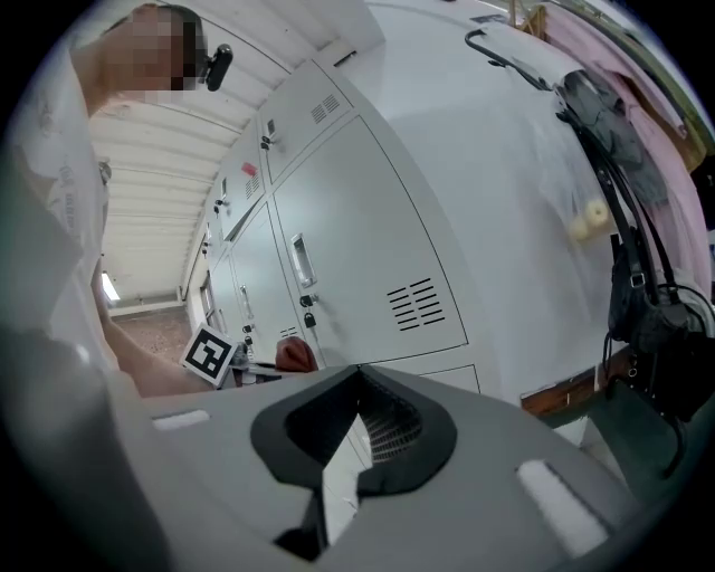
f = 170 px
Given the lockers at (358, 257) and the point at (247, 193), return the one farther from the camera. The point at (247, 193).
Could you check if the point at (246, 295) is closer to the camera than 28 cm? Answer yes or no. No.
In terms of depth, which comes first from the camera: the point at (413, 315) or the point at (289, 296)? The point at (413, 315).
Roughly how far is the lockers at (358, 257) from the point at (413, 315) in the actual scene? Around 12.0 cm.
Compute the depth of the point at (435, 292) in camera coordinates. Around 20.9 cm.
